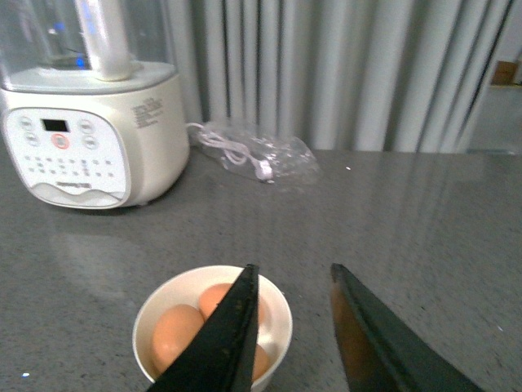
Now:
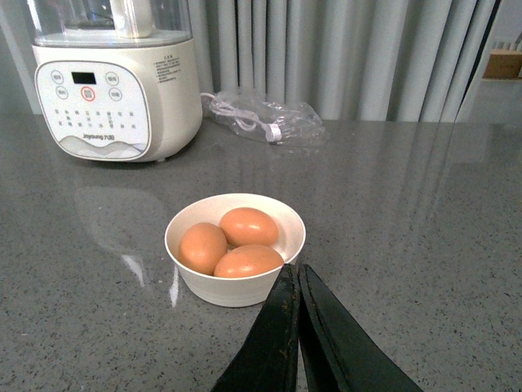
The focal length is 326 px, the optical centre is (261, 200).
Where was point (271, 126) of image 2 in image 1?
[261, 164]
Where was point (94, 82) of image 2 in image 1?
[66, 130]
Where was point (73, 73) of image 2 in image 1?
[44, 120]
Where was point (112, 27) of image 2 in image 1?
[88, 67]
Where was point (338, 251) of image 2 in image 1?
[330, 329]
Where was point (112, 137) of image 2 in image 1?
[88, 185]
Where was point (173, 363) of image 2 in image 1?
out of view
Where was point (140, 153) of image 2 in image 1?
[119, 201]
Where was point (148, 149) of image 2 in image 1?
[128, 197]
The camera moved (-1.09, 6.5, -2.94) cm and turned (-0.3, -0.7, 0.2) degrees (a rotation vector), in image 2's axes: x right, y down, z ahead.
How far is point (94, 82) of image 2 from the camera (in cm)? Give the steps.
In image 1: (66, 130)
Lens distortion: small
Without the rotation = (66, 130) rotated by (0.3, 0.7, -0.2) degrees = (71, 129)
Shift in y = 129 - 82 = 47 px
Pixels from centre = 129 - 200 = -71 px
Depth = (focal length * move down - pixels from centre * move ahead) / shift = (326 * 6.5 - (-71) * (-2.94)) / 47 = (2119 - 208.74) / 47 = 1910.26 / 47 = 40.6 cm
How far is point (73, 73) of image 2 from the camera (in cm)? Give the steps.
In image 1: (44, 120)
Lens distortion: small
Without the rotation = (44, 120) rotated by (0.3, 0.7, -0.2) degrees = (49, 120)
Shift in y = 120 - 73 = 47 px
Pixels from centre = 120 - 200 = -80 px
Depth = (focal length * move down - pixels from centre * move ahead) / shift = (326 * 6.5 - (-80) * (-2.94)) / 47 = (2119 - 235.2) / 47 = 1883.8 / 47 = 40.1 cm
